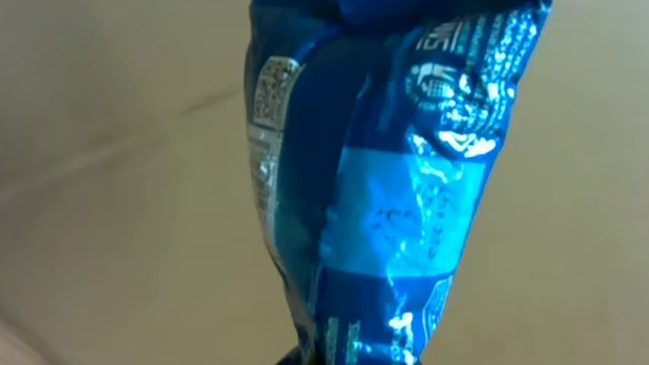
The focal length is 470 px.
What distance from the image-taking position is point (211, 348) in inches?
12.90

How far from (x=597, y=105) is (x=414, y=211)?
211mm

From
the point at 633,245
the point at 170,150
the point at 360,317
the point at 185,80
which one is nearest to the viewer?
the point at 360,317

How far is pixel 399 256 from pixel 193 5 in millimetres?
182

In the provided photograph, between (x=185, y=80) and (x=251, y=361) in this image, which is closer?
(x=185, y=80)

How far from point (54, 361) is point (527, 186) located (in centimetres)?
32.0

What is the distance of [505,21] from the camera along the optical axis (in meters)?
0.060

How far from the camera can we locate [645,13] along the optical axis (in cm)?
20.4

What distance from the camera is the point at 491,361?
32.9 centimetres

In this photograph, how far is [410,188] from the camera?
0.210 feet

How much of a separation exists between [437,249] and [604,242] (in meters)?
0.258

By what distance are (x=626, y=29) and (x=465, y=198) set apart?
0.202m

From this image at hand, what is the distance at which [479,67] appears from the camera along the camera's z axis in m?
0.061

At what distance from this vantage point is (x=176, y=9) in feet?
0.695

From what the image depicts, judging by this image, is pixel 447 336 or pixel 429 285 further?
pixel 447 336

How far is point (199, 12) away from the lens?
0.696ft

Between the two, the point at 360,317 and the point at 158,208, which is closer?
the point at 360,317

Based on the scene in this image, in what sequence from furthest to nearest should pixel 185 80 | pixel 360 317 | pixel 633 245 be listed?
pixel 633 245
pixel 185 80
pixel 360 317

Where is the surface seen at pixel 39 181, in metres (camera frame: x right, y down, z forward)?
(-0.150, -0.001, 0.261)

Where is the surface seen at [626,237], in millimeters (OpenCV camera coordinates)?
(184, 34, 271)

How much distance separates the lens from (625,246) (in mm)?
274

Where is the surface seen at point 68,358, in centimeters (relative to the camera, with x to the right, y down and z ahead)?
(-17.1, 11.8, 33.1)

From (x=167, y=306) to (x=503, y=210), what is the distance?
21.5cm
